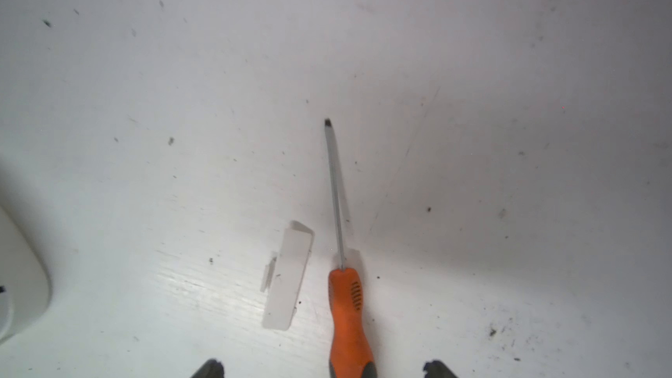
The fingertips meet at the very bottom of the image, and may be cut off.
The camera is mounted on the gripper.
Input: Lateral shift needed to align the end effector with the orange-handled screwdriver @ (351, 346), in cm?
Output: 1.6 cm to the right, more or less.
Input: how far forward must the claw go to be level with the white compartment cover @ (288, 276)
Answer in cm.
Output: Something like 6.3 cm.
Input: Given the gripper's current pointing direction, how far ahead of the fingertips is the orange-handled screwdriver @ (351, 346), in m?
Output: About 0.033 m, forward only.
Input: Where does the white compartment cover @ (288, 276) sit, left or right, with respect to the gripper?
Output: Left for the white compartment cover @ (288, 276).
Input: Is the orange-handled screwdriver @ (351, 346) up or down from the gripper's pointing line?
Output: Move the gripper down.
